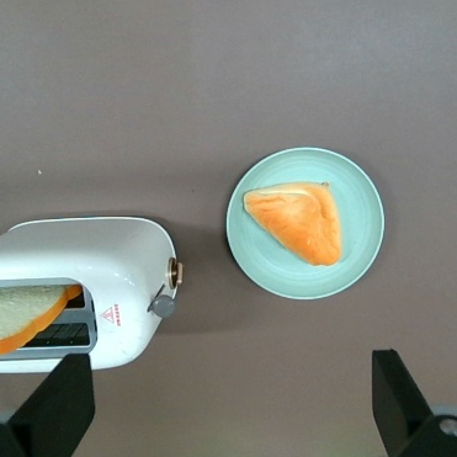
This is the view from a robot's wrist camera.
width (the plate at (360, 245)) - 20.3 centimeters.
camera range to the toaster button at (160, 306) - 49.8 centimeters.
